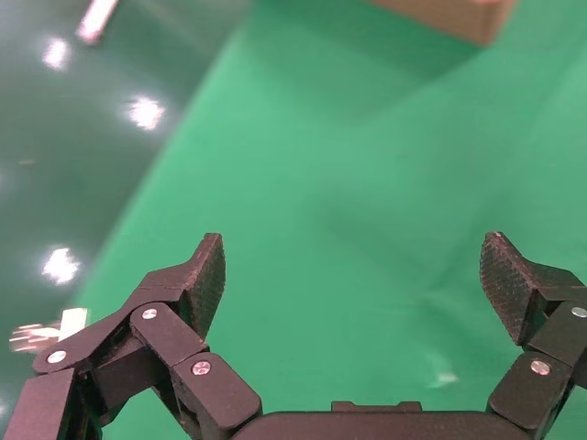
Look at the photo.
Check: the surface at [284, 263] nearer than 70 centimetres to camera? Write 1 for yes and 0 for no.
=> 1
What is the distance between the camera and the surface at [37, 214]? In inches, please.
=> about 17.6 inches
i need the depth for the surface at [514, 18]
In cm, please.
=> about 26.5 centimetres
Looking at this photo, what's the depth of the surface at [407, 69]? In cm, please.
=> about 29.4 centimetres
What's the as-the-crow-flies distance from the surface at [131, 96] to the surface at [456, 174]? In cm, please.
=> about 32.1 centimetres
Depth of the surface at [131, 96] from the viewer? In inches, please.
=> about 16.2 inches
